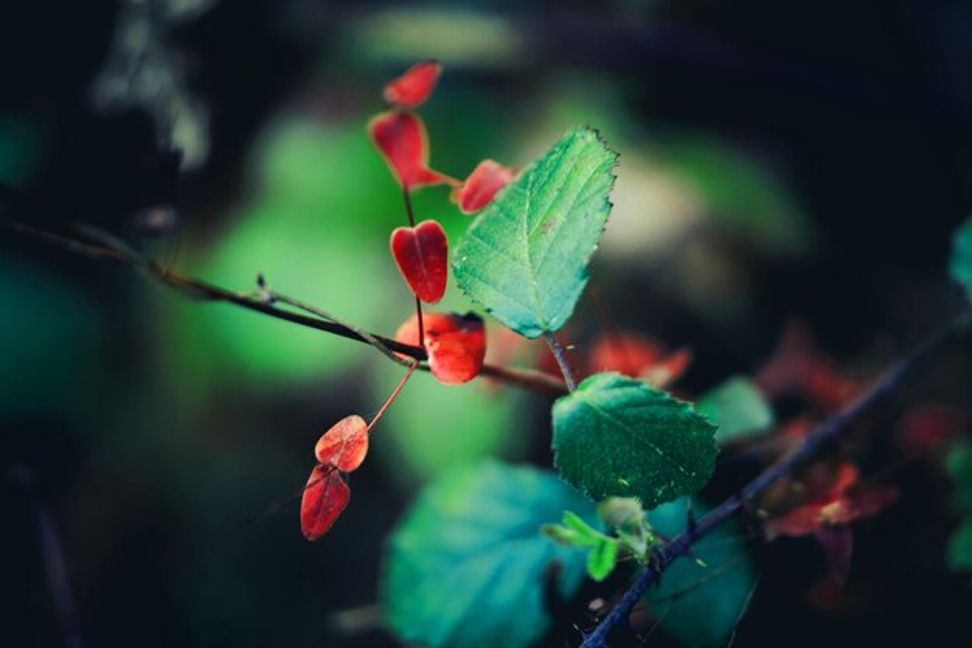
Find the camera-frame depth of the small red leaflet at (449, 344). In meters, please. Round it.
0.17 m
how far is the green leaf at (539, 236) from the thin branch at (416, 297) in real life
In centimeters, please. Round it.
3 cm
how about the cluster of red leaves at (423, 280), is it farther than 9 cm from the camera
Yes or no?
yes
